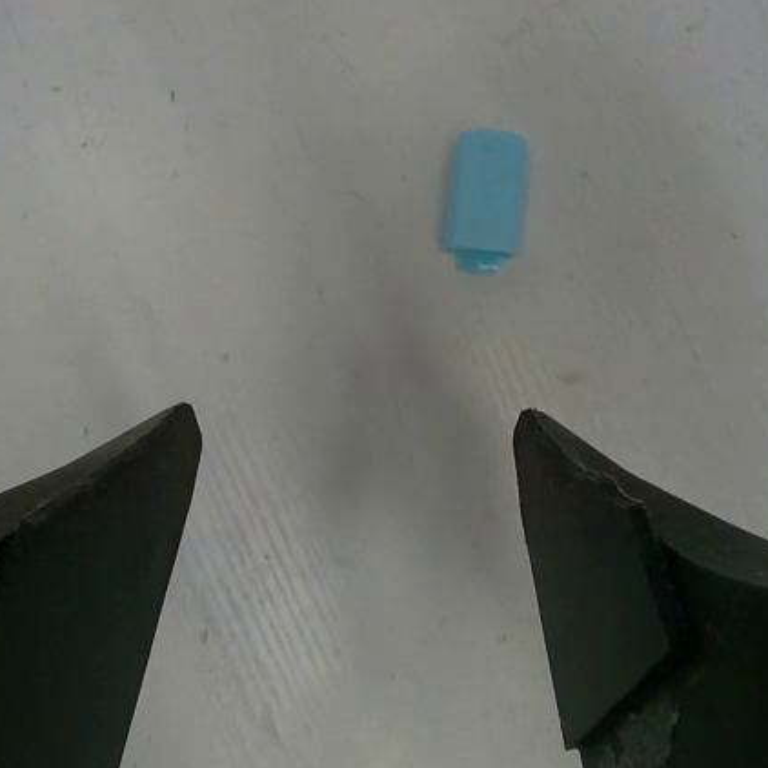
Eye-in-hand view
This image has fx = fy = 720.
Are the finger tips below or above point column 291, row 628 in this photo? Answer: Above
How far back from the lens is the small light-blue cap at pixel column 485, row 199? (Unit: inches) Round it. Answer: Approx. 9 in
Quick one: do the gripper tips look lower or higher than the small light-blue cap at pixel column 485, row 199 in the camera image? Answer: Lower
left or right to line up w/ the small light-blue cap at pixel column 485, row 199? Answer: Right
